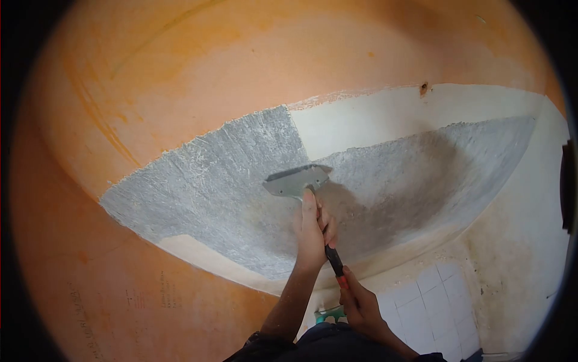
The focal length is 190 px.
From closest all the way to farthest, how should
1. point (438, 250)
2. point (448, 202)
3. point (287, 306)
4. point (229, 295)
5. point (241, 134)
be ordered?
point (241, 134) < point (287, 306) < point (448, 202) < point (229, 295) < point (438, 250)

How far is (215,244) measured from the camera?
0.476 metres

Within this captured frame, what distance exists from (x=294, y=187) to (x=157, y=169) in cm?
23.5

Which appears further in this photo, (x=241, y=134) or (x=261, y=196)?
(x=261, y=196)

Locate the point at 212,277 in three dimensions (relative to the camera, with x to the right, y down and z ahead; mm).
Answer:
(-357, 403, 704)

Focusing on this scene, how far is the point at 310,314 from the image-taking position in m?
1.526

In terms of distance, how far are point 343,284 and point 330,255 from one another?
6.6 cm

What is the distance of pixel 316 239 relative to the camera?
0.276m

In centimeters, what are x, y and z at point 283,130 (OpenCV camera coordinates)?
(-1.2, -7.7, 24.5)

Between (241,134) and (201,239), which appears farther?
(201,239)

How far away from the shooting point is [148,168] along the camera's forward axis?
0.240m

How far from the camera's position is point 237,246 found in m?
0.505

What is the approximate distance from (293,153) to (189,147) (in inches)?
6.22

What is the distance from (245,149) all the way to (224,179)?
72 millimetres

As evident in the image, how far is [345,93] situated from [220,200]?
0.283 metres

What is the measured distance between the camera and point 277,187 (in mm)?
301

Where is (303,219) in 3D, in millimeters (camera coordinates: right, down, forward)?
(18, 50, 284)

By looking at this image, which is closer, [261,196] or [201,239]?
[261,196]

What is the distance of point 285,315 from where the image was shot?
300mm

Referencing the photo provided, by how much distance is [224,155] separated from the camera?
25.9 cm

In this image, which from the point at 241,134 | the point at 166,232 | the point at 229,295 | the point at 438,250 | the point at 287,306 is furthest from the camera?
the point at 438,250

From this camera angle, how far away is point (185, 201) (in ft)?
1.051

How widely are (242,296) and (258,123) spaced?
0.922 m
